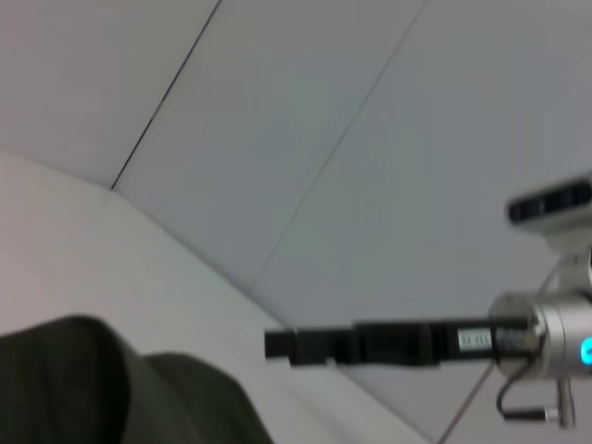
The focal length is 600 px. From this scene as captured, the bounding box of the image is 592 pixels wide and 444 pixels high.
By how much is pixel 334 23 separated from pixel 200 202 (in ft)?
1.302

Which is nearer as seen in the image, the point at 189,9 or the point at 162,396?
the point at 162,396

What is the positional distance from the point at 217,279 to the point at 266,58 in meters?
0.415

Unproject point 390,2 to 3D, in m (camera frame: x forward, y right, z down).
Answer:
(1.019, 0.156, -0.364)

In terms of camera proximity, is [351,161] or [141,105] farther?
[141,105]

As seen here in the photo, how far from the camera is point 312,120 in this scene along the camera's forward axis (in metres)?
1.039

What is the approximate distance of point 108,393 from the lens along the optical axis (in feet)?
0.921

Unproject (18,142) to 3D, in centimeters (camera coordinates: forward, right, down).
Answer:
(100.8, -46.1, -13.1)

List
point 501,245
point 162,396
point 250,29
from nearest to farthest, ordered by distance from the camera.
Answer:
point 162,396, point 501,245, point 250,29

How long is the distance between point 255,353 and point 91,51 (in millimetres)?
609

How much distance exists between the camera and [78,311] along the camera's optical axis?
568 mm

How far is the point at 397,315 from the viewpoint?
0.894 metres

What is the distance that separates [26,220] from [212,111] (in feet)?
1.616

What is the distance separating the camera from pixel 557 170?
0.834 m

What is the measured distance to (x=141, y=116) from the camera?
1.179m

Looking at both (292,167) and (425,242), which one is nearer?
(425,242)

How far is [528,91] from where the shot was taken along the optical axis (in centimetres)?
87.9

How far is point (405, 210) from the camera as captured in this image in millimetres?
926

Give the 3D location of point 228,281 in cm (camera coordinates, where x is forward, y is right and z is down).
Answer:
(104.3, -11.7, 10.3)

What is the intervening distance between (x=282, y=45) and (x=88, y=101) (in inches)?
14.12

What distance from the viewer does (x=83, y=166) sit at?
44.53 inches

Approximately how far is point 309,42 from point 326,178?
0.257 meters

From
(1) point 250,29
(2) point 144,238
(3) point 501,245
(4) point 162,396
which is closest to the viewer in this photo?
(4) point 162,396
